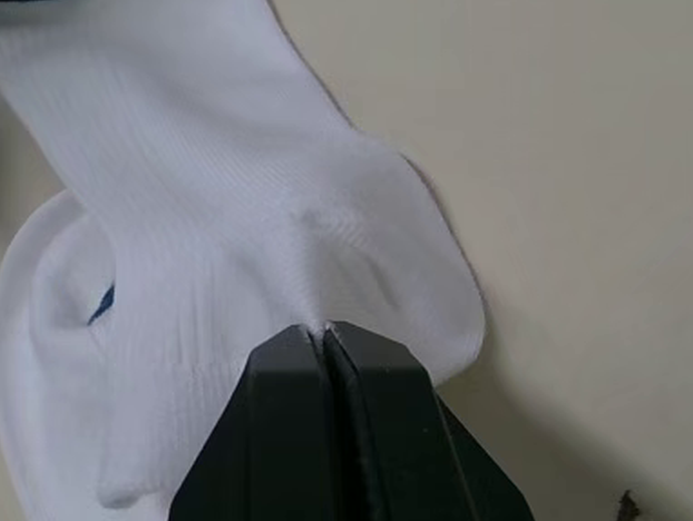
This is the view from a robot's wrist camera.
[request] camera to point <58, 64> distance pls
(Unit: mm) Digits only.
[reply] 187
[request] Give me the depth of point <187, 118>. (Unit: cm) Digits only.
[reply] 16.9
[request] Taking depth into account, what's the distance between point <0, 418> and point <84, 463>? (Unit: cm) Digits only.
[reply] 3.7
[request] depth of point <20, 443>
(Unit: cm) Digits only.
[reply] 16.5
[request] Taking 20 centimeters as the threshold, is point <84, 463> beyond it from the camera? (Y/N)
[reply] N.
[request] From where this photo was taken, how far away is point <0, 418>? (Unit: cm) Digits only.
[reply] 17.0
